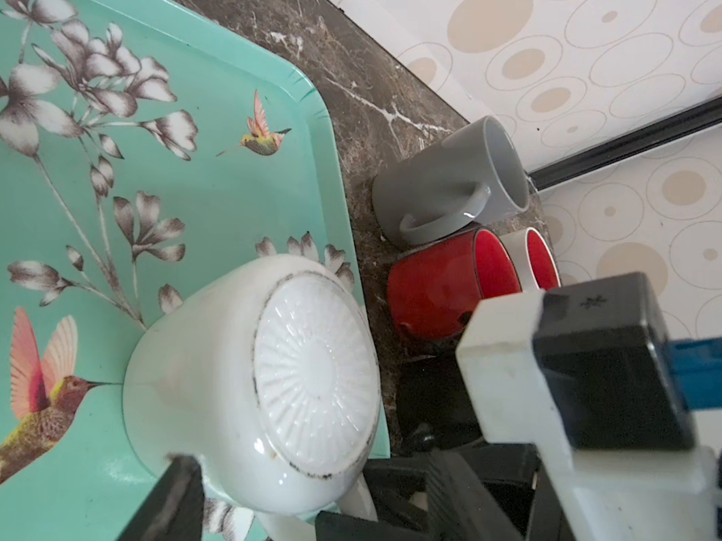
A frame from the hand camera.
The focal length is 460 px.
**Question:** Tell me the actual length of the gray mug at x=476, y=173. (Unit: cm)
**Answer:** 14cm.

